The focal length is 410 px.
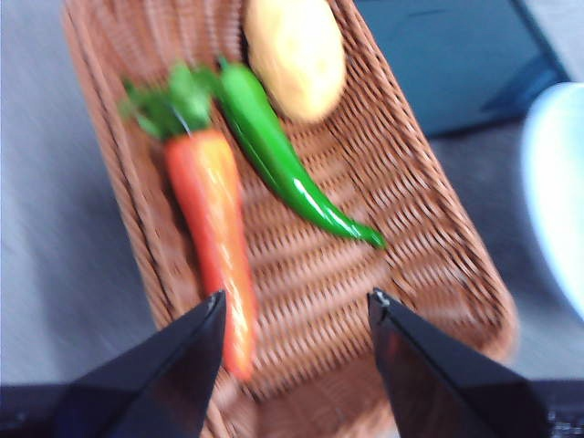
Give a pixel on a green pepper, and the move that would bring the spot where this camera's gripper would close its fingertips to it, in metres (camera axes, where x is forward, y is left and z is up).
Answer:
(282,160), offset (0.149, 0.012, 0.069)

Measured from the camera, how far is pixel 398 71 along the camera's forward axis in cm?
37.9

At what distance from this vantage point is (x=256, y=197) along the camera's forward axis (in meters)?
0.288

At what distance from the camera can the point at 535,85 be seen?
423 millimetres

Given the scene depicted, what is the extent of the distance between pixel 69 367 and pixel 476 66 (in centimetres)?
42.2

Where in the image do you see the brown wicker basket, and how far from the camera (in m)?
(428, 229), 0.278 m

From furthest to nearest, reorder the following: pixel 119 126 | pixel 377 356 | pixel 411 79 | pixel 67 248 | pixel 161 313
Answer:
pixel 411 79 → pixel 67 248 → pixel 119 126 → pixel 161 313 → pixel 377 356

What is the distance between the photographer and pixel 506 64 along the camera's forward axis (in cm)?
42.3

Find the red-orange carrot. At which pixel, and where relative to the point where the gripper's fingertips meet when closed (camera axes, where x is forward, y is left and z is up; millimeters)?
(211, 224), offset (116, 52, 27)

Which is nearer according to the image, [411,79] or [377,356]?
[377,356]

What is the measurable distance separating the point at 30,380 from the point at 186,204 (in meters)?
0.128

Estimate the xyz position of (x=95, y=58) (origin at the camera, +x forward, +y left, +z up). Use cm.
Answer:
(23.3, 11.4, 9.0)

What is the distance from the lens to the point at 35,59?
29.2 cm

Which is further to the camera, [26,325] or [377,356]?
[26,325]

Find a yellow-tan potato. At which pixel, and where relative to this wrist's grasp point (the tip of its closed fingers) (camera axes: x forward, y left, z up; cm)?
(294, 55), offset (14.7, 0.4, 13.7)

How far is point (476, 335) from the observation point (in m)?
0.255

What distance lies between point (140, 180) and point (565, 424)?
21.1 centimetres

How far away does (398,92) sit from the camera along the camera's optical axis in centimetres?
29.1

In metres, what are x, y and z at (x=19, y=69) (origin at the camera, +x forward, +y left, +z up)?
(0.287, 0.193, 0.104)

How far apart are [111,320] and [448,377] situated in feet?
0.748

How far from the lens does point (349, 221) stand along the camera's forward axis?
0.281 m
